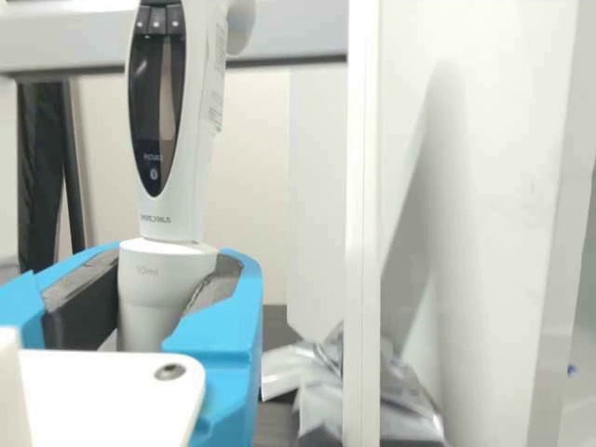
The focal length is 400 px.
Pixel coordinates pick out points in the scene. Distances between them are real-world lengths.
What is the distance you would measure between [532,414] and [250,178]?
928 mm

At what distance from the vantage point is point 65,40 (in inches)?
11.14

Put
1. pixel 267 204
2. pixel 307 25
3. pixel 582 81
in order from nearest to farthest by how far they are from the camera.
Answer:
pixel 582 81
pixel 307 25
pixel 267 204

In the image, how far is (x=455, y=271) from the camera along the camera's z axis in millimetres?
286

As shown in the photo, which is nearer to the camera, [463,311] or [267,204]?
[463,311]

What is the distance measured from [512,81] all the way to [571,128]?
0.04m

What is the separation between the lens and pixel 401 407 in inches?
10.23

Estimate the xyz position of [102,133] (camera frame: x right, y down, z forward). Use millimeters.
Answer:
(-542, -245, 1116)

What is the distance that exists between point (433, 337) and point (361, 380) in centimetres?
10.6

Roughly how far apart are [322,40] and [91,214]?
1.10 m

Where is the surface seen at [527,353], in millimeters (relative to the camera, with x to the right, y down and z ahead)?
(133, 77, 241)

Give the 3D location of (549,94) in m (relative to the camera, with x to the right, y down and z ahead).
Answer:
(0.132, -0.068, 0.218)

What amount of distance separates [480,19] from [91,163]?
3.682ft

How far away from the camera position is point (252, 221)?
112.0cm

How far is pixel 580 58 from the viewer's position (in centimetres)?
20.8

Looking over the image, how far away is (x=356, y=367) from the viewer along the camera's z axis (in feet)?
0.75

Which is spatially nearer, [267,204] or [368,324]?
[368,324]

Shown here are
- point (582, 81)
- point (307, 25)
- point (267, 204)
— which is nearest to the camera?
point (582, 81)

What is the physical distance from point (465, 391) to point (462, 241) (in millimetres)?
106

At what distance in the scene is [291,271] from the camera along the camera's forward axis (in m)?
0.57

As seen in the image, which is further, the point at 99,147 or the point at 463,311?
the point at 99,147

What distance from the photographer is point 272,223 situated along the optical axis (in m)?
1.11

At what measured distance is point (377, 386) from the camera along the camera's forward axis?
228 millimetres
